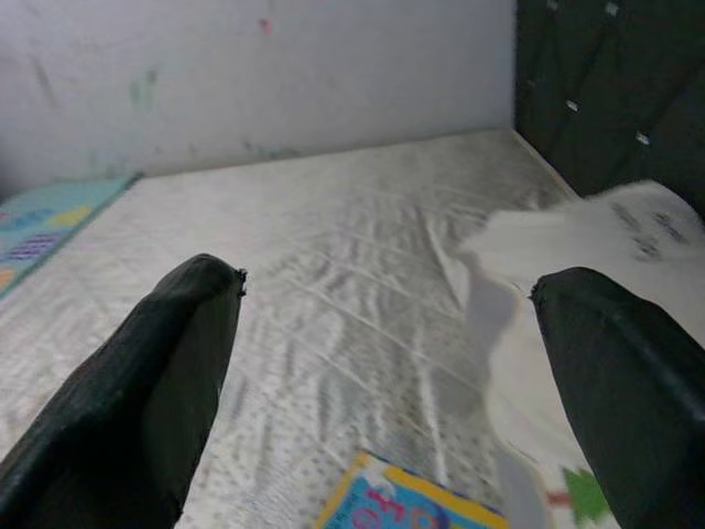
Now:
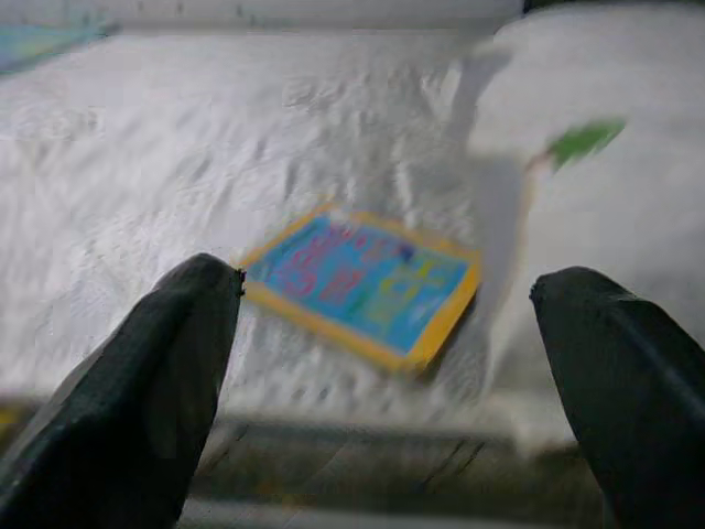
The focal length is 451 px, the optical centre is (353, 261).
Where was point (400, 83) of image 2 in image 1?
[409, 234]
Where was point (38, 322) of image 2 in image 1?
out of view
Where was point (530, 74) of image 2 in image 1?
hidden
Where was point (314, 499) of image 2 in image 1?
out of view
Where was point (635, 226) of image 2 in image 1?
out of view
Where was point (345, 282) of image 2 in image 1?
out of view
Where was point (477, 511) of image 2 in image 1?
out of view
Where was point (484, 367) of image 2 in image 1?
out of view
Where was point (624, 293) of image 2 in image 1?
on the gripper
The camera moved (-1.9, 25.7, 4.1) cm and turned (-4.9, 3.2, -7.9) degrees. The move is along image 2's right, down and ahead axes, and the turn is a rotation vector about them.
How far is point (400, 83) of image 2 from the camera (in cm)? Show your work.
Same point in image 1: (409, 234)
Lens distortion: small
With the camera's turn undone = (409, 234) rotated by (4.9, -3.2, 7.9) degrees = (390, 202)
Shift in y = 202 - 83 = 119 px
Pixels from centre = 202 - 261 = -59 px
Depth = (focal length * move down - pixels from centre * move ahead) / shift = (451 * 25.7 - (-59) * 4.1) / 119 = (11590.7 - (-241.9)) / 119 = 11832.6 / 119 = 99.4 cm
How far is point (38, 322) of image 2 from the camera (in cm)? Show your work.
Same point in image 1: out of view, so can't triangulate
Depth by eye: about 38.8 cm
